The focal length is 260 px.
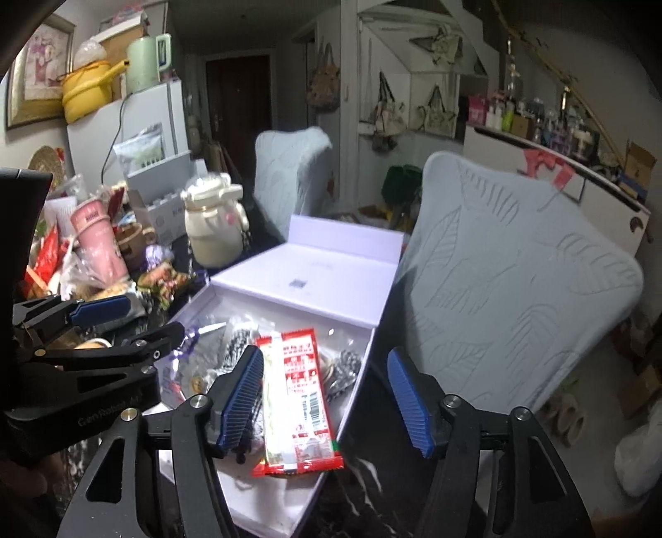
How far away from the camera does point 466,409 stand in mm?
70

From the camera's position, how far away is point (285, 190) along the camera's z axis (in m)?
0.597

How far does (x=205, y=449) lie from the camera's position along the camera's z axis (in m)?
0.057

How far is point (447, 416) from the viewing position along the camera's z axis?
0.071 meters

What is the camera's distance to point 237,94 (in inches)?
105.76

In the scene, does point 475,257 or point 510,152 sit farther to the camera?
point 510,152

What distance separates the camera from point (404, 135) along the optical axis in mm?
1799

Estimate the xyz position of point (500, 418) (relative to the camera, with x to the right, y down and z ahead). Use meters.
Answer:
(0.063, 0.049, 0.067)

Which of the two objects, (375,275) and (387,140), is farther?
(387,140)

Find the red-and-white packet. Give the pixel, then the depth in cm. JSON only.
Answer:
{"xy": [302, 381], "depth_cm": 20.0}

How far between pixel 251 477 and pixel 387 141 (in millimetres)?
2107

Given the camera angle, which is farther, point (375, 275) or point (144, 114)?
point (144, 114)

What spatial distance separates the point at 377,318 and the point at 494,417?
198mm

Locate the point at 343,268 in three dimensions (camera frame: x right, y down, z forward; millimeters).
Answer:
(26, -21, 390)

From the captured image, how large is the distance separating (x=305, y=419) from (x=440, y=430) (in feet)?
0.437

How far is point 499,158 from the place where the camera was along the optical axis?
101.6cm

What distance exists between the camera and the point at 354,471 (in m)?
0.188

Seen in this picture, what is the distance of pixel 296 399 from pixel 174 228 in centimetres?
52.1
